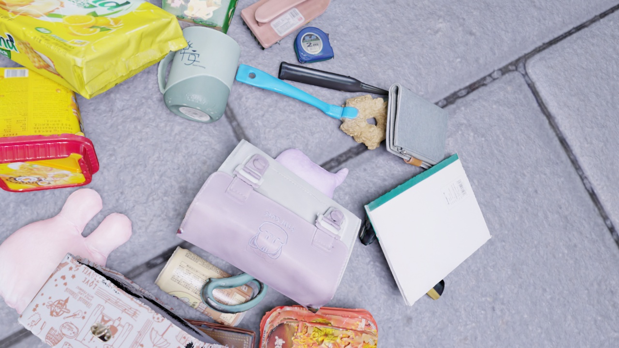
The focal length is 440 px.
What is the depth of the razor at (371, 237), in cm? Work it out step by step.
Edge pixels: (361, 227), (441, 294)
Real size across the view ≈ 15.4 cm
Size in the image = √((441 − 361)² + (294 − 227)²) = 104 px
Depth = focal length × real size / size in the image = 440 × 15.4 / 104 = 65.2 cm
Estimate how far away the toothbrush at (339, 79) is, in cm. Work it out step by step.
Edge pixels: (278, 69), (388, 94)
Real size across the view ≈ 17.2 cm
Size in the image = √((388 − 278)² + (94 − 69)²) = 113 px
Depth = focal length × real size / size in the image = 440 × 17.2 / 113 = 67.0 cm
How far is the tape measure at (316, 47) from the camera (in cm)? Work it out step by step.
Edge pixels: (294, 48), (332, 48)
Real size across the view ≈ 5.8 cm
Size in the image = 332 − 294 = 38 px
Depth = focal length × real size / size in the image = 440 × 5.8 / 38 = 67.2 cm
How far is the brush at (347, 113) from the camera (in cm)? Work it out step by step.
Edge pixels: (242, 63), (385, 137)
Real size across the view ≈ 23.5 cm
Size in the image = √((385 − 242)² + (137 − 63)²) = 161 px
Depth = focal length × real size / size in the image = 440 × 23.5 / 161 = 64.2 cm
